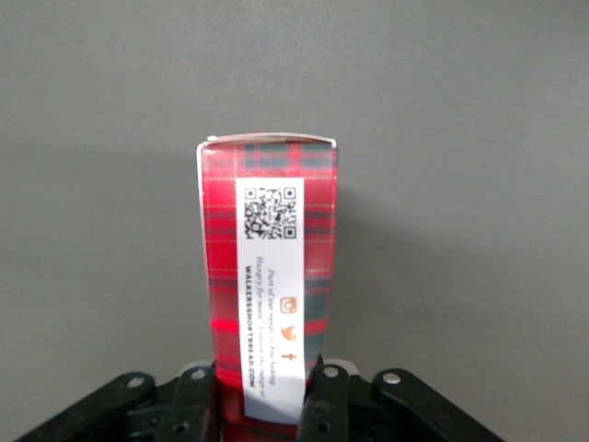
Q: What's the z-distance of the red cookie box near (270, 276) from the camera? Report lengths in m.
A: 0.111
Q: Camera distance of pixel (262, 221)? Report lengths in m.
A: 0.108
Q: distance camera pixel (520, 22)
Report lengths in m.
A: 0.264
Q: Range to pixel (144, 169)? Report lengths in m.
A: 0.299
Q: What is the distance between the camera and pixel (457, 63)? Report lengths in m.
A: 0.272
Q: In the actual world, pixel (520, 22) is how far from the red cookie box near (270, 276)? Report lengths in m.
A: 0.286
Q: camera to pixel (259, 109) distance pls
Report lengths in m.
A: 0.284
